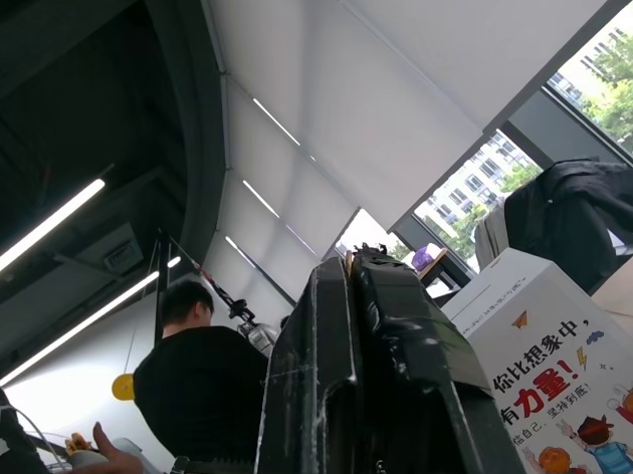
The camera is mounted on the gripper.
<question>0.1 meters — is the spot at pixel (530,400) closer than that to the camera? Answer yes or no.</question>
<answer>No.</answer>
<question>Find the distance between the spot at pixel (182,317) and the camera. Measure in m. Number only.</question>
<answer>1.23</answer>
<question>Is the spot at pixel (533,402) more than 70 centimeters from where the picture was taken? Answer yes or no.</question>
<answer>No.</answer>
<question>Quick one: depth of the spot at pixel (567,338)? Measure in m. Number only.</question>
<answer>0.28</answer>
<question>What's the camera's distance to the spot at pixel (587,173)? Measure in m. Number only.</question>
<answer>0.80</answer>
